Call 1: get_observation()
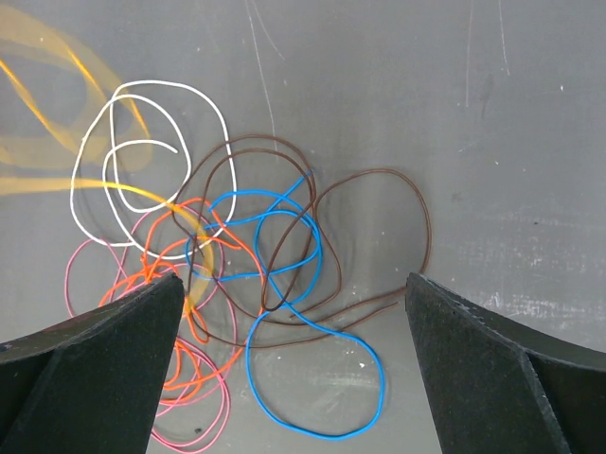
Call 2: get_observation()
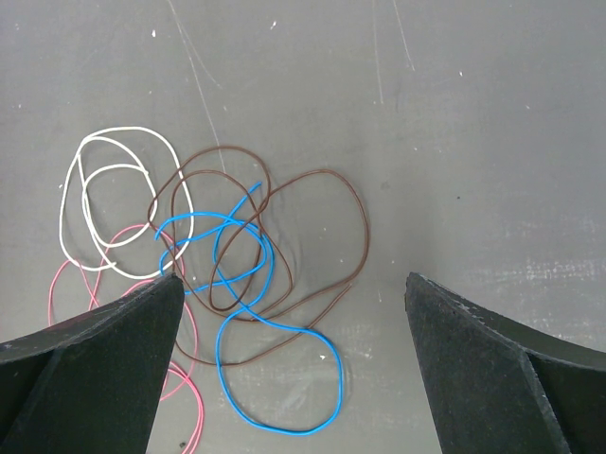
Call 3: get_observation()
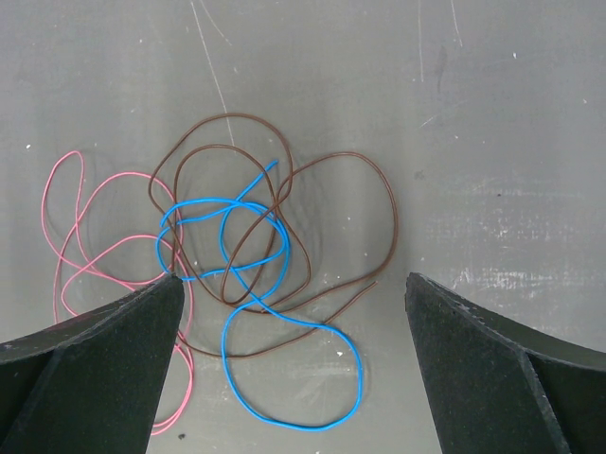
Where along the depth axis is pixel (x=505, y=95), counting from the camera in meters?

0.202 metres

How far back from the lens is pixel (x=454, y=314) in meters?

0.102 metres

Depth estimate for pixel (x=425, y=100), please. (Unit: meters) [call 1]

0.226 metres

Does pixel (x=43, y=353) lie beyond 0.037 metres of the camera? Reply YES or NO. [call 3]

YES

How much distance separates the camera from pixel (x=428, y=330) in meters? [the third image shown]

0.122 metres

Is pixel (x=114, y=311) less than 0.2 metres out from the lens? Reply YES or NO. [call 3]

YES

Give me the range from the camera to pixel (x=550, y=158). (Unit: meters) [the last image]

0.198 metres

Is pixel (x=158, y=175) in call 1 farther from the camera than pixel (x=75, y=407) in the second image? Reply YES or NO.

YES

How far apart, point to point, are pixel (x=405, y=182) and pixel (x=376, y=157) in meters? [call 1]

0.024 metres

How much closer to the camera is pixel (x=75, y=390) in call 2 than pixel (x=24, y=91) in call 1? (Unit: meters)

0.250 metres

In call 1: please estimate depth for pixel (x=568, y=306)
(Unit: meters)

0.199 metres

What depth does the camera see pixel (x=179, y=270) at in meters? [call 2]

0.283 metres

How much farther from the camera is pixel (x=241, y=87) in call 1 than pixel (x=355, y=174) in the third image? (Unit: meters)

0.040 metres

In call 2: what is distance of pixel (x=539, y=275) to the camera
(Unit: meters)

0.203 metres

